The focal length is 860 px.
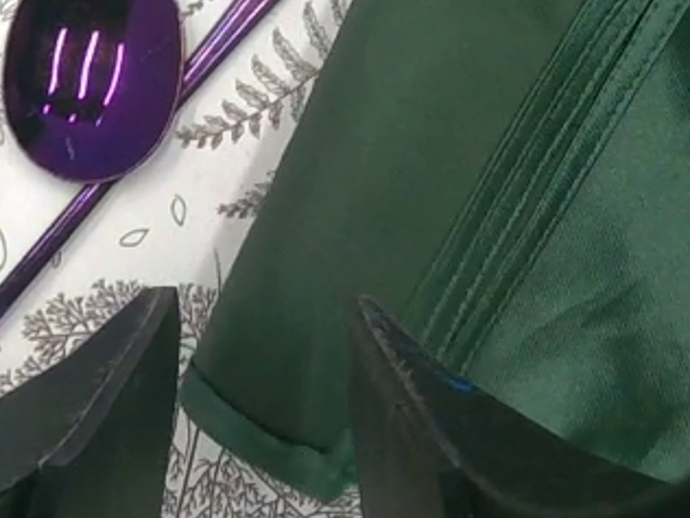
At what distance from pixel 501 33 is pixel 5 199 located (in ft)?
0.382

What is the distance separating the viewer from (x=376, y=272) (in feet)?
0.596

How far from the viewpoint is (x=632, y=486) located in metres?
0.073

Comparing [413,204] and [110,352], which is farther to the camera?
[413,204]

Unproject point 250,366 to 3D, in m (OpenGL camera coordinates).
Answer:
(-0.020, -0.022, -0.181)

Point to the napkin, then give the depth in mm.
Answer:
(677, 114), 214 mm

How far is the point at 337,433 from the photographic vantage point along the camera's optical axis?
179 millimetres

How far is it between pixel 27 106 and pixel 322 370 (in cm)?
8.4

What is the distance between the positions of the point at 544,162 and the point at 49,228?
0.362 ft

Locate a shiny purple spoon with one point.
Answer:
(92,71)

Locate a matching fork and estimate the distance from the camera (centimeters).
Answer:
[46, 250], 19.0 centimeters

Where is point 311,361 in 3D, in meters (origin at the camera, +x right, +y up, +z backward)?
(-0.007, -0.021, -0.179)

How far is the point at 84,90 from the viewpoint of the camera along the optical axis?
175 mm

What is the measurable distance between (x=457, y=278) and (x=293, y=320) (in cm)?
3.6

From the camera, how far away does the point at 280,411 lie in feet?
0.590

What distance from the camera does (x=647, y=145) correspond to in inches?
8.45

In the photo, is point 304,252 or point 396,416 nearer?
point 396,416

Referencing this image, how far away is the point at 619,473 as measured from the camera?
3.07 inches

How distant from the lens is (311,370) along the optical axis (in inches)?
7.06

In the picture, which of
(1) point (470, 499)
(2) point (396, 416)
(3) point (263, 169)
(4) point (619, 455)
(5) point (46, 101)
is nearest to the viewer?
(1) point (470, 499)
